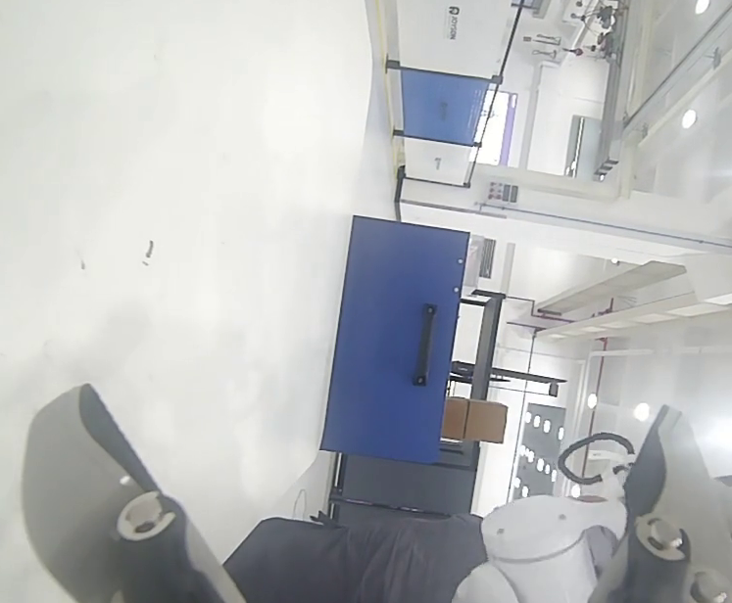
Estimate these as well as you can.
How far away from the viewer does pixel (485, 92) sit? Round it. Don't use digits.
=> fifteen feet
How far away from the viewer does pixel (601, 131) sit? Round it. Don't use digits.
=> twenty feet
How far away from the viewer does pixel (532, 101) sit? Round it. Don't use digits.
=> twenty-one feet
How far away from the viewer does pixel (581, 204) sit? Round it. Don't use digits.
=> nineteen feet
How far away from the viewer does pixel (504, 57) sit? Round it. Don't use digits.
=> fourteen feet
